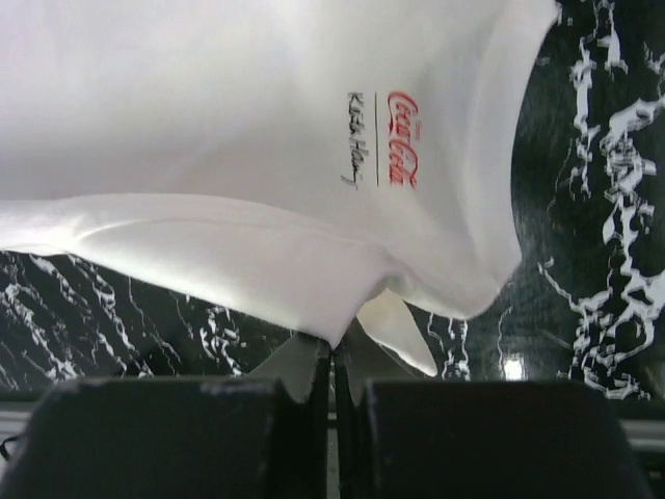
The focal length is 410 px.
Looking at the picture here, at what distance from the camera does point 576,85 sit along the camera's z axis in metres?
0.230

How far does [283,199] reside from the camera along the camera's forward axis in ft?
1.010

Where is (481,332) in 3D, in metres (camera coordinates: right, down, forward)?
(0.113, 0.061, 0.315)

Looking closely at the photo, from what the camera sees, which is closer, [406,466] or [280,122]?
[406,466]

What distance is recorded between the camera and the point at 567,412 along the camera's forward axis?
0.106ft

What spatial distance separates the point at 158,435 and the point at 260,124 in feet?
0.932

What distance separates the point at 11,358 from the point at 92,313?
0.196 meters

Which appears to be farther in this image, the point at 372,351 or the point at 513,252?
the point at 513,252

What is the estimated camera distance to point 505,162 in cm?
25.7

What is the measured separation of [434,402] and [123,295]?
1.462 ft

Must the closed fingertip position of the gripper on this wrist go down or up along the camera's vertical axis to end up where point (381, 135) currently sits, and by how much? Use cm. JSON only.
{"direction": "up", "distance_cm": 9.8}

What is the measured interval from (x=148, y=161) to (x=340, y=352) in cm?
29.8

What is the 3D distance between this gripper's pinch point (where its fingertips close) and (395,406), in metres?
0.117

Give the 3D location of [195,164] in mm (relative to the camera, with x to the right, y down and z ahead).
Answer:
(-110, -70, 318)

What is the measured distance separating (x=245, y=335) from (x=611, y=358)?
0.303m

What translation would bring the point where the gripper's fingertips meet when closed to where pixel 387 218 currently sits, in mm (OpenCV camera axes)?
(38, -44, 141)

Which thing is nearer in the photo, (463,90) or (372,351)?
(372,351)

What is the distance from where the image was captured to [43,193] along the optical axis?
0.371m

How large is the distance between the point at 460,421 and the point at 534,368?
1.074 feet

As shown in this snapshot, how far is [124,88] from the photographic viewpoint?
309 millimetres

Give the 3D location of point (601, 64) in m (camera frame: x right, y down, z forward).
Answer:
(0.146, -0.104, 0.222)

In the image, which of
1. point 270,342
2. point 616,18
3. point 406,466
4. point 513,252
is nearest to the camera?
point 406,466

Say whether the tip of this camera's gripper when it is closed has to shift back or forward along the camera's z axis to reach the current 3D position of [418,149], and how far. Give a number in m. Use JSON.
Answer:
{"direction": "forward", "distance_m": 0.118}

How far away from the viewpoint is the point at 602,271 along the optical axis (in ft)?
0.886

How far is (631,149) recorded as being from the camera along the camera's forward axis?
0.235m

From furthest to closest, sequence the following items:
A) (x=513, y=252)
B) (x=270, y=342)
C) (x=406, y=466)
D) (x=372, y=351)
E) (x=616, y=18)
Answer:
(x=270, y=342) → (x=513, y=252) → (x=616, y=18) → (x=372, y=351) → (x=406, y=466)

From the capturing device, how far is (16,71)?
330 millimetres
